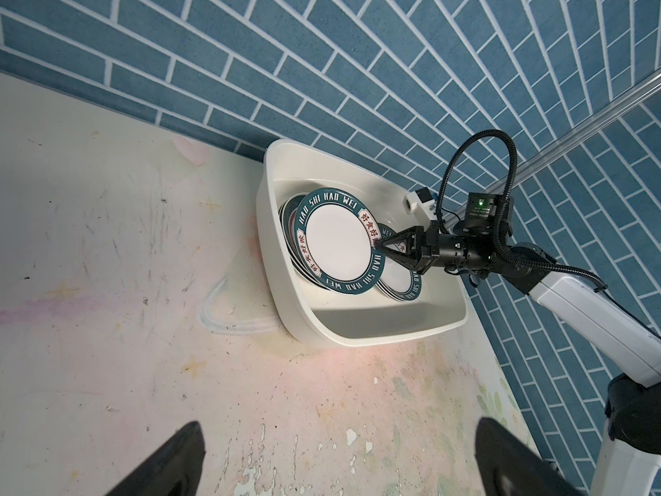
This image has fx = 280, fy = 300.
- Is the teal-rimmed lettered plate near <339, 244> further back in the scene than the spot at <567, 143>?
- no
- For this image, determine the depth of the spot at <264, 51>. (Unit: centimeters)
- 41 cm
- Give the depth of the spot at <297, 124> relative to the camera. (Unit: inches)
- 21 in
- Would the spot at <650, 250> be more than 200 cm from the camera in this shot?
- no
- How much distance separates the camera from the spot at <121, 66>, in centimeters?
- 39 cm
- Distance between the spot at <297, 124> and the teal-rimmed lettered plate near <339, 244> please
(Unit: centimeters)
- 22 cm
